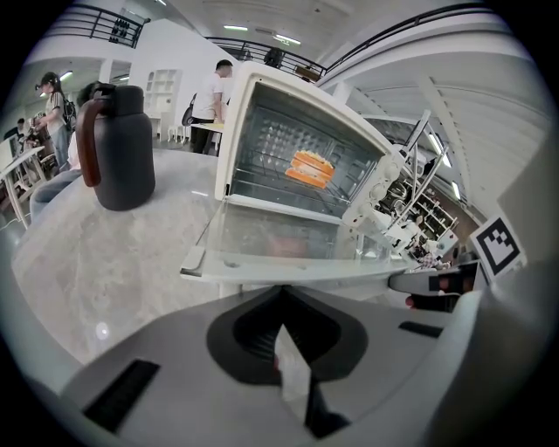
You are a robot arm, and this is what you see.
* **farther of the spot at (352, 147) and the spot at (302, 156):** the spot at (352, 147)
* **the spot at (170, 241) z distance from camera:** 170 millimetres
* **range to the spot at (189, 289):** 135 millimetres
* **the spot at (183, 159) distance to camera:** 400 millimetres
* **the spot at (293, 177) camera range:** 313 millimetres
